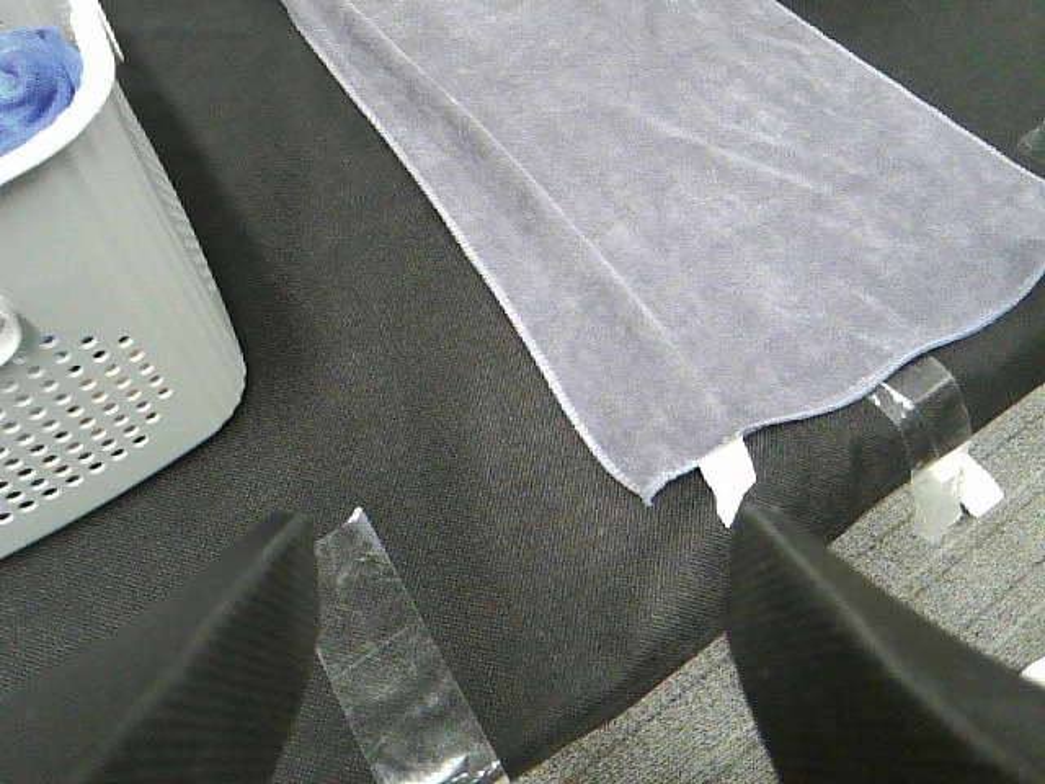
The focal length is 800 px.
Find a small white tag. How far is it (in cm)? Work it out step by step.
Position in the image: (727, 469)
Edges: (713, 491), (755, 473)
Size in the image = sqrt((755 - 713)^2 + (491 - 473)^2) = 46 px
Physical size ≈ 2.2 cm
Depth = focal length * physical size / size in the image = 800 * 2.2 / 46 = 38.3 cm
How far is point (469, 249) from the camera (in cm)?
46.0
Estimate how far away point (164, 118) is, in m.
0.533
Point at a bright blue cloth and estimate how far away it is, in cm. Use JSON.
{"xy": [41, 66], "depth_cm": 43.2}
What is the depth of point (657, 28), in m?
0.566
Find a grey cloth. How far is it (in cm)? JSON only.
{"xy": [720, 224], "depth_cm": 46.2}
